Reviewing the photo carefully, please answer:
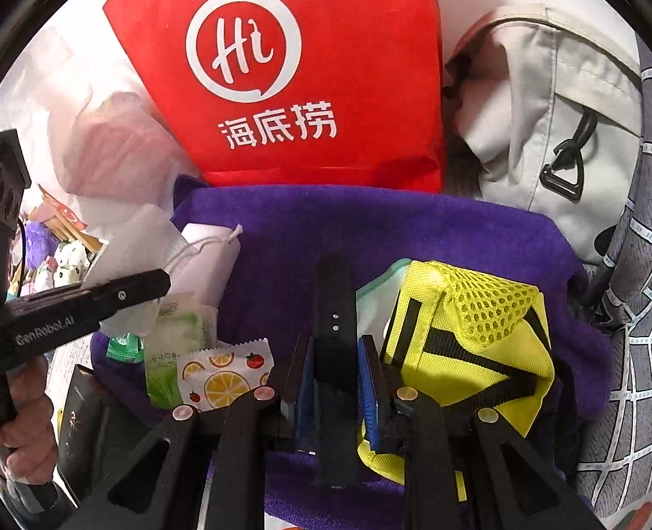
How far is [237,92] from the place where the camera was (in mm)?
146

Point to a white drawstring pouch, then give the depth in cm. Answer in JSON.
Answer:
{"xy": [204, 261], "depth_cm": 18.6}

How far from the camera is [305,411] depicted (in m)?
0.078

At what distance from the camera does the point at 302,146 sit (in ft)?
0.572

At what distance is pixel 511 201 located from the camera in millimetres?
154

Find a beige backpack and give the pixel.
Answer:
[546,109]

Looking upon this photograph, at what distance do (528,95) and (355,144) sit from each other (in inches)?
4.74

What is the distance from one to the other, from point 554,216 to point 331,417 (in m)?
0.183

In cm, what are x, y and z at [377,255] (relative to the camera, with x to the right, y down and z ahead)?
(3.6, -0.7, 18.4)

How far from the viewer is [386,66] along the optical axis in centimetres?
11.2

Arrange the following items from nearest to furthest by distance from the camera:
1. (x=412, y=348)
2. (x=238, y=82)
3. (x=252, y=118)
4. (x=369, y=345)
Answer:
1. (x=412, y=348)
2. (x=369, y=345)
3. (x=238, y=82)
4. (x=252, y=118)

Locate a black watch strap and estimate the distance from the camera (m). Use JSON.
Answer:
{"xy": [334, 291], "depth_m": 0.133}

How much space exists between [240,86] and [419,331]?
176 mm

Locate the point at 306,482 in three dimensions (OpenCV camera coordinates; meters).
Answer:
(-0.012, 0.120, 0.111)

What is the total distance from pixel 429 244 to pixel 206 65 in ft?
0.654

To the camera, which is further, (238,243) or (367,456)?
(238,243)

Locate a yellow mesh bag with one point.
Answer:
[468,339]

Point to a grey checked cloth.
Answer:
(646,283)

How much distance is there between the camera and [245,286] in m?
0.202

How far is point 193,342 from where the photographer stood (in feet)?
0.460

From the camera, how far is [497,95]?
12.3cm

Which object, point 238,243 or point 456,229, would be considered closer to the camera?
point 456,229
